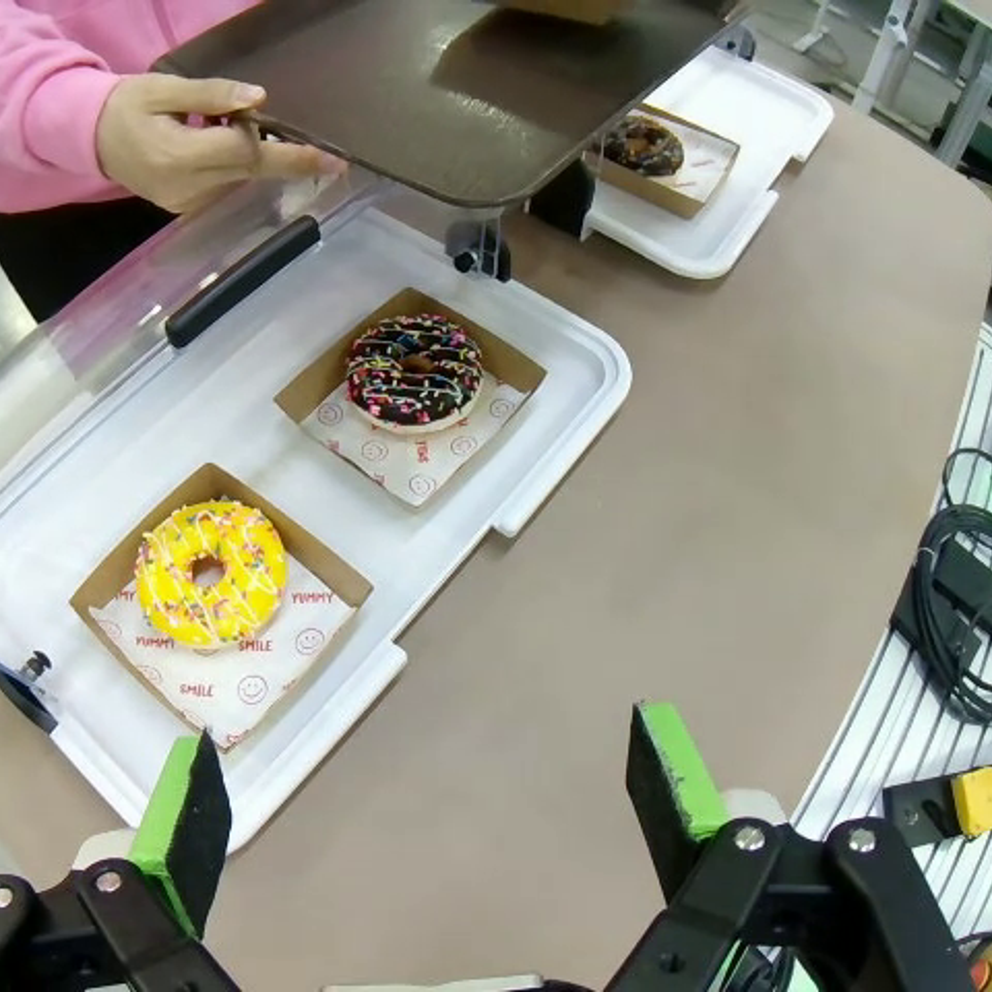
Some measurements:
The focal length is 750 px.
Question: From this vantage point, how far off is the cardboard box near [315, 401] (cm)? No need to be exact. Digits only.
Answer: 52

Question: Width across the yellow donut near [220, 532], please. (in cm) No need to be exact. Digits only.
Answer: 9

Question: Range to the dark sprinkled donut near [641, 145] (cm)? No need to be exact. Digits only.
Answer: 64

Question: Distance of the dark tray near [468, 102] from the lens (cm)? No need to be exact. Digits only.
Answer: 38

